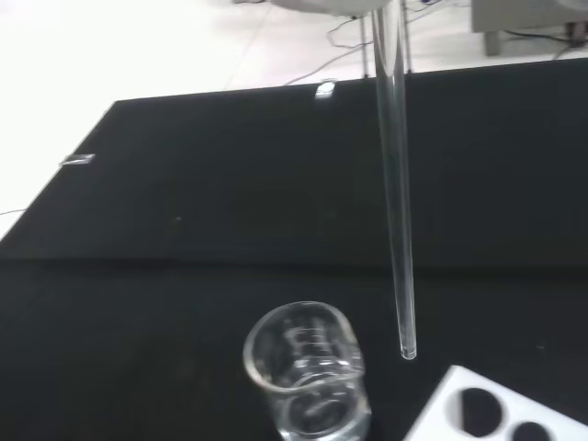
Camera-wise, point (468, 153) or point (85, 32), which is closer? Point (468, 153).
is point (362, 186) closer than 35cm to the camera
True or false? False.
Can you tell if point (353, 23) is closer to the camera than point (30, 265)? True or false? False.
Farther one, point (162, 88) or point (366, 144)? Point (162, 88).
